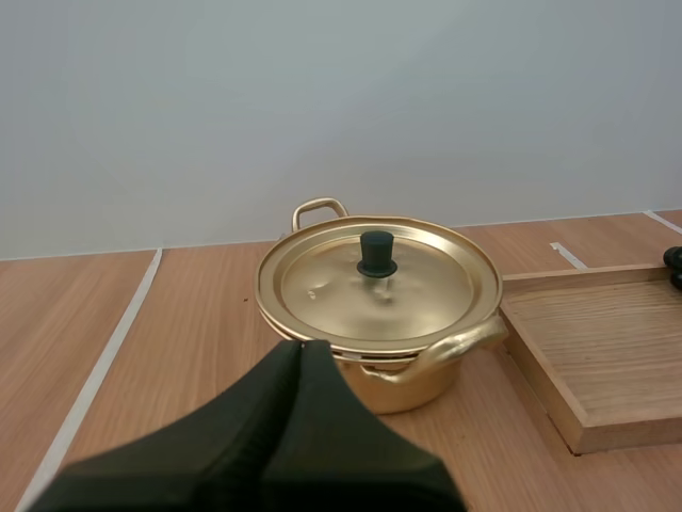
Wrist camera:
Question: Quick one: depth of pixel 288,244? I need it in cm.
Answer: Roughly 32.7 cm.

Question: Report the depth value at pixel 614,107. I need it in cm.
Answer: It's 46.0 cm away.

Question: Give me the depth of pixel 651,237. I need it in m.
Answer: About 0.479 m from the camera.

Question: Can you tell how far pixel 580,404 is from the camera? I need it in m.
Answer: Looks like 0.266 m.

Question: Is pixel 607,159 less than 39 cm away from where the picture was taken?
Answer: No

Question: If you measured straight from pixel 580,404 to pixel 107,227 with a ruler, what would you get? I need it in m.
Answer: Estimated: 0.479 m.

